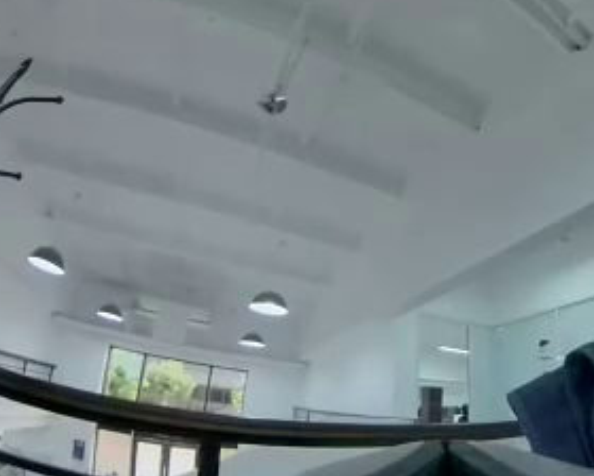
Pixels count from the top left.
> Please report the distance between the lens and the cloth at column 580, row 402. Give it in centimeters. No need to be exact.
11
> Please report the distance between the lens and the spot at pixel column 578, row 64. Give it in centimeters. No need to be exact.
222
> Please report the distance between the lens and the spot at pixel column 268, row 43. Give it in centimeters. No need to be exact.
347
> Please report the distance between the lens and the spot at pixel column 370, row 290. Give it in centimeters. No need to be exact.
516
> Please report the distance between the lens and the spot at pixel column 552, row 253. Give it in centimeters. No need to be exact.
381
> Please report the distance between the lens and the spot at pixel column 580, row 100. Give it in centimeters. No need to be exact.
210
